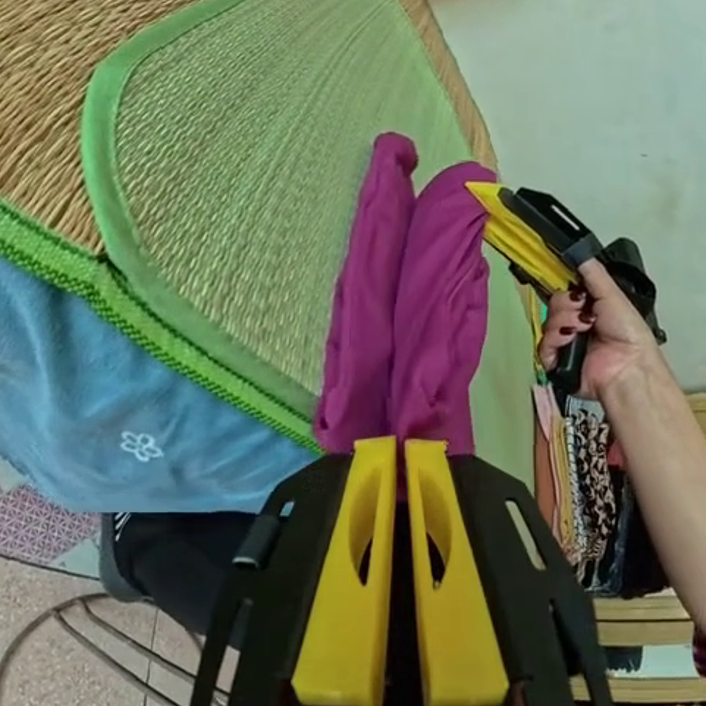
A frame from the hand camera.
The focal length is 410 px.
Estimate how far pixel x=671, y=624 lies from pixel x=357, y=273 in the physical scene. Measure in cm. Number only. 217.9
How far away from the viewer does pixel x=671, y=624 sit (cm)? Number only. 125.4
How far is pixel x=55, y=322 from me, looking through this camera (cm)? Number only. 13.8
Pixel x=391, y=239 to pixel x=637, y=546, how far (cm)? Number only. 150.8
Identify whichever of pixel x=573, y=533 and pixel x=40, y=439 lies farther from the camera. pixel x=573, y=533
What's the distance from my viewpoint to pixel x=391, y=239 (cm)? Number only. 31.9
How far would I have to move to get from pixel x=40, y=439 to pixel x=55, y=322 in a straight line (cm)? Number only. 11.1
